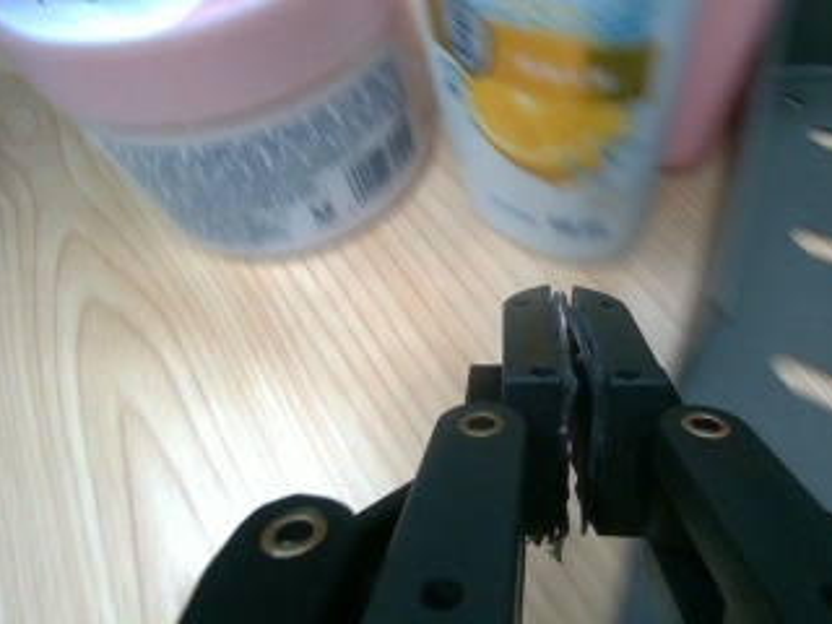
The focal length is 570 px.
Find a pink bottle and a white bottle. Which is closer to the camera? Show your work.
Pink bottle: pixel (737, 53), depth ≈ 13.8 cm
White bottle: pixel (555, 71), depth ≈ 10.3 cm
Compare the depths: 10.3 < 13.8
Closer: white bottle
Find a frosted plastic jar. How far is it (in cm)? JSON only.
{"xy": [250, 100], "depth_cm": 11.9}
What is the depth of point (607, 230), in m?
0.141
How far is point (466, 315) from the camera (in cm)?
14.9
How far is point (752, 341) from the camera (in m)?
0.140
